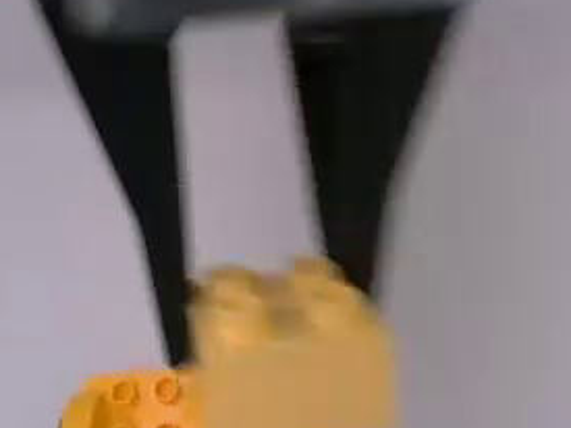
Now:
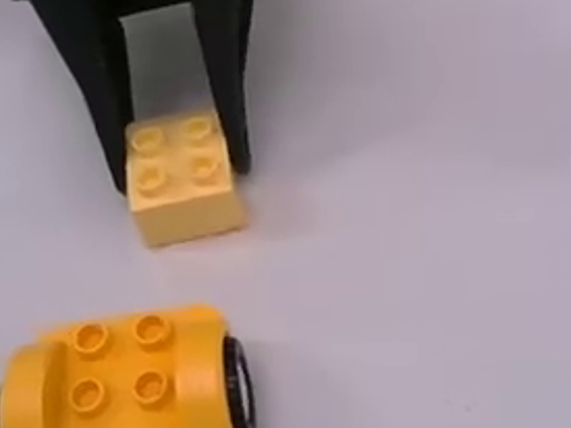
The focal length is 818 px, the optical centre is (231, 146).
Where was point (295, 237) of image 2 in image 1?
hidden
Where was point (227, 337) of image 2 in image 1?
hidden
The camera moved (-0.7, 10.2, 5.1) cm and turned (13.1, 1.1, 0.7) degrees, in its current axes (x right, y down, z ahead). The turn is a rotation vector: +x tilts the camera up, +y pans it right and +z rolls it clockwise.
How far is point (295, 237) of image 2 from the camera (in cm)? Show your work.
In image 1: hidden, so can't triangulate
Depth ≈ 25.0 cm
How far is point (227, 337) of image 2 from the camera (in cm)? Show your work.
In image 1: hidden, so can't triangulate
Depth ≈ 20.3 cm
